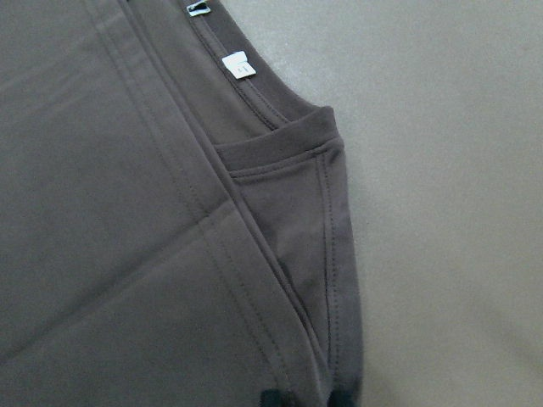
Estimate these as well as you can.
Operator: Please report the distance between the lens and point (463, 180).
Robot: 184 mm.
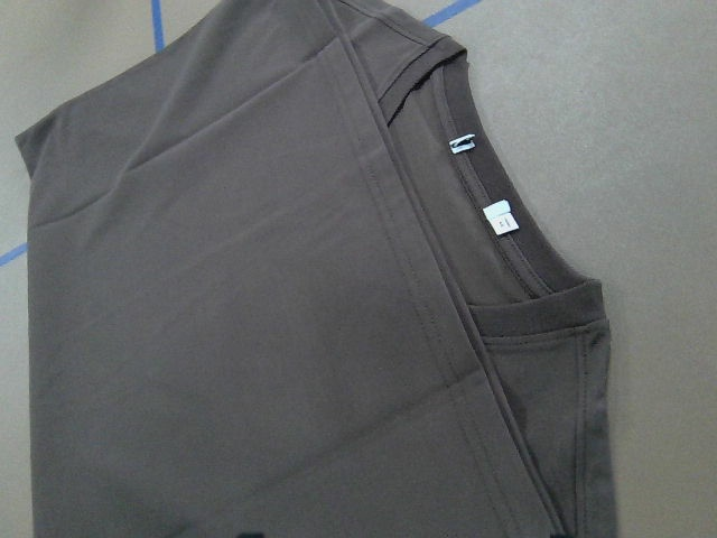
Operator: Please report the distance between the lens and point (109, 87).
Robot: 478 mm.
